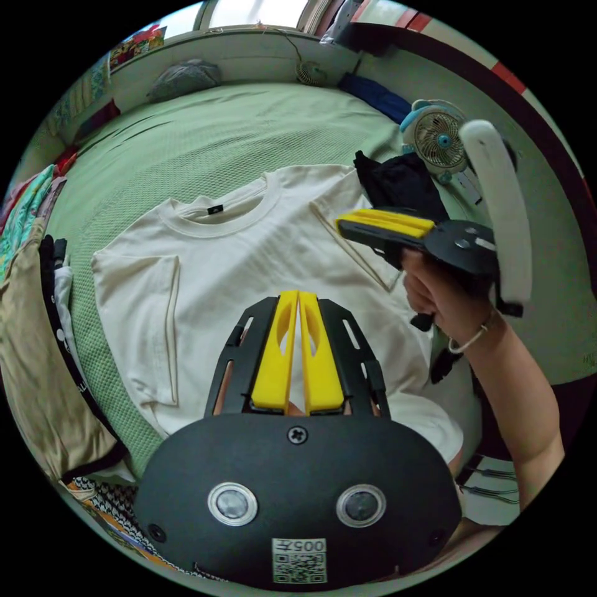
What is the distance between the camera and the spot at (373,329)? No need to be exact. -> 10 inches
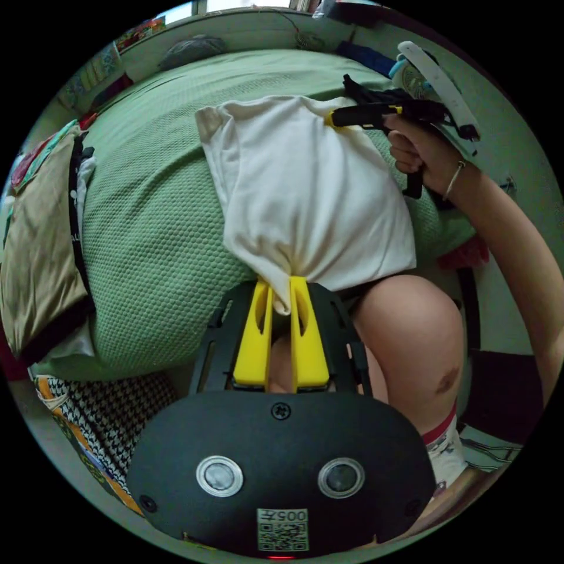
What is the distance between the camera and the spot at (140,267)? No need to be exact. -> 6 inches
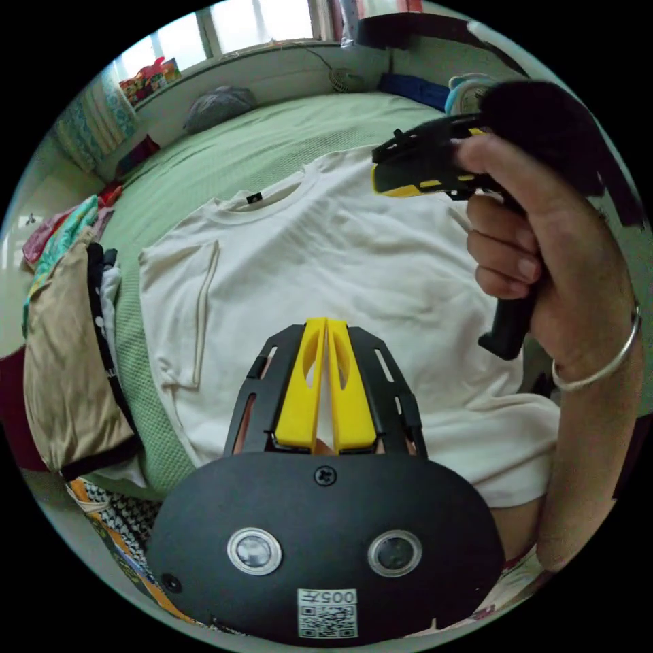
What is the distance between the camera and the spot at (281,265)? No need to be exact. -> 8 inches
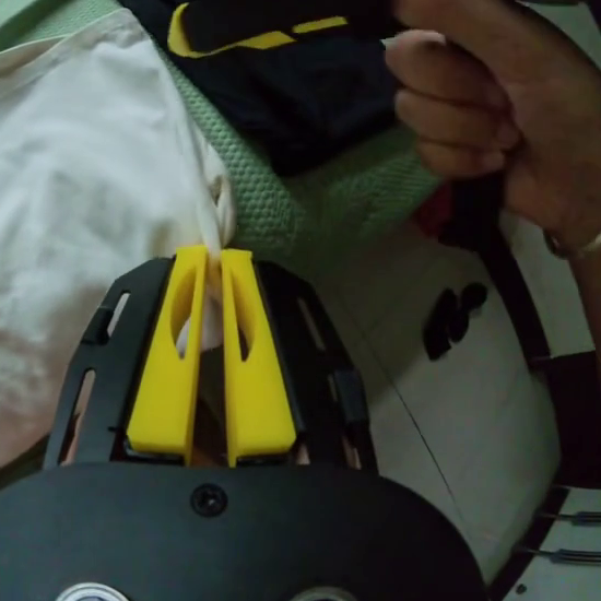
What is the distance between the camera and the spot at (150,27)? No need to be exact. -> 8 inches
